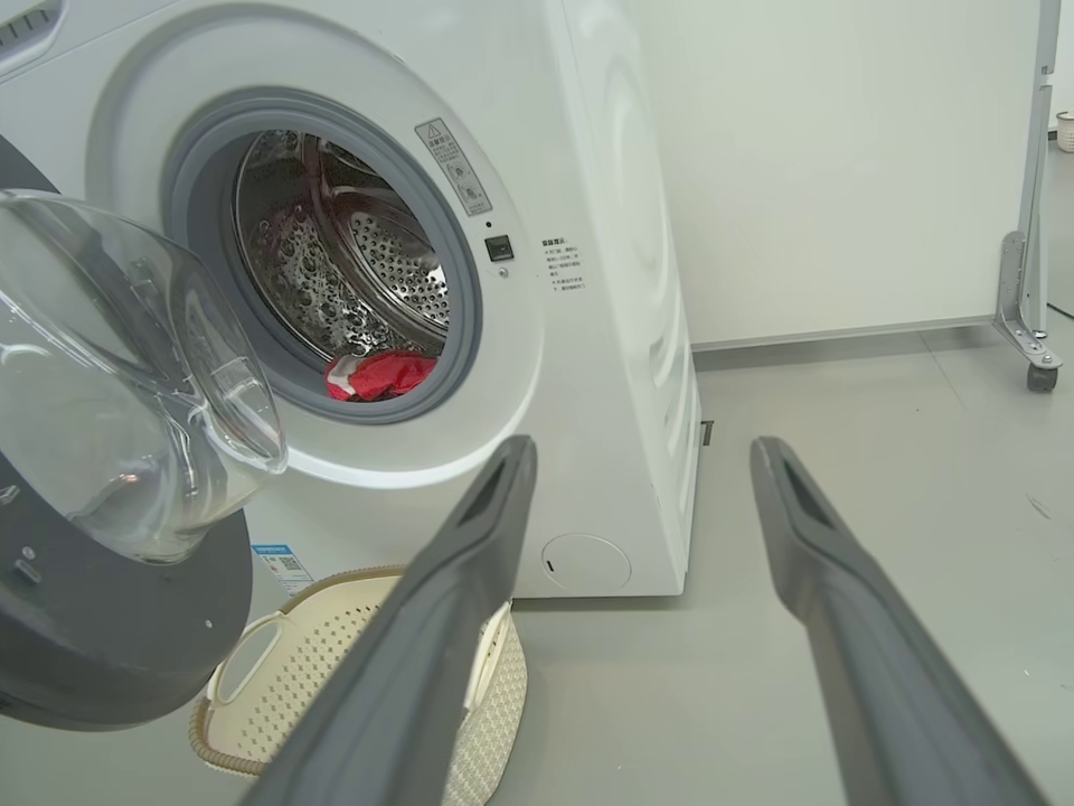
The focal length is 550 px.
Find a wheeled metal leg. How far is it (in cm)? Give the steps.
Position in the image: (1042, 376)
Edges: (1001, 253), (1042, 391)
Apparent size = sqrt((1042 - 1001)^2 + (391 - 253)^2) = 144 px
Actual size ≈ 24.1 cm
Distance from the camera = focal length * actual size / apparent size = 550 * 24.1 / 144 = 92.0 cm
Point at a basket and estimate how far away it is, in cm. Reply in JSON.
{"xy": [242, 723], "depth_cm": 49.8}
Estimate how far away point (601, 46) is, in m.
0.46
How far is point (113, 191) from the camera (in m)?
0.48
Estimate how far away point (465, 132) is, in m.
0.41
